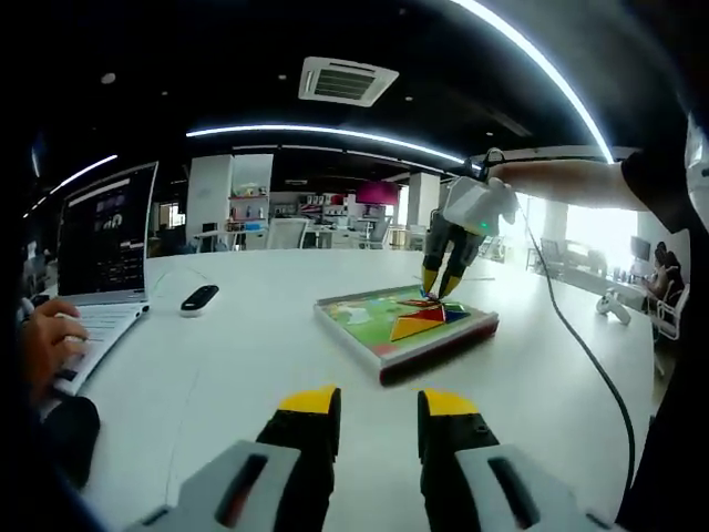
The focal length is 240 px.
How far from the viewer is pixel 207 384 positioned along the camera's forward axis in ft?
0.539

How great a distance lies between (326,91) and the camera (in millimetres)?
1953

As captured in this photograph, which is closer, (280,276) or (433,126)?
(280,276)

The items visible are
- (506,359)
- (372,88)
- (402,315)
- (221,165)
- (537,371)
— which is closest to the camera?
(537,371)

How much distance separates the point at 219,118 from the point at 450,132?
374.0 centimetres

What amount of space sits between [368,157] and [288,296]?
5.259 m

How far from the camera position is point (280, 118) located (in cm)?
273.5

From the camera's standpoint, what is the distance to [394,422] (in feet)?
0.522

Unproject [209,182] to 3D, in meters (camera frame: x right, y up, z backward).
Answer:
(-3.444, 2.179, -3.699)

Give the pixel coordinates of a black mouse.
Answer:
(69,430)

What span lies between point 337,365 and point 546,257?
284.8 centimetres

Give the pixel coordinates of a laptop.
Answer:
(102, 252)

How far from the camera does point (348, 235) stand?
3.269 m

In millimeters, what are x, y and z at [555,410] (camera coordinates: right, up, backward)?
(176, -120, -148)

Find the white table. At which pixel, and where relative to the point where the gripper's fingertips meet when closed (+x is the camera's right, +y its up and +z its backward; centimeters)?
(222,366), offset (-15.4, -3.4, -7.2)

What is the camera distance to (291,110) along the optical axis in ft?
8.362

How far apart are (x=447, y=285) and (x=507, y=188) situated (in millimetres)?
187

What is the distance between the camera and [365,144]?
4190 mm

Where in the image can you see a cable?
(579, 341)

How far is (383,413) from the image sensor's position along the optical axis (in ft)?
0.552

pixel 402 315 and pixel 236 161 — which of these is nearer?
pixel 402 315

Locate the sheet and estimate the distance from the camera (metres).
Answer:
(401, 320), 0.298 metres
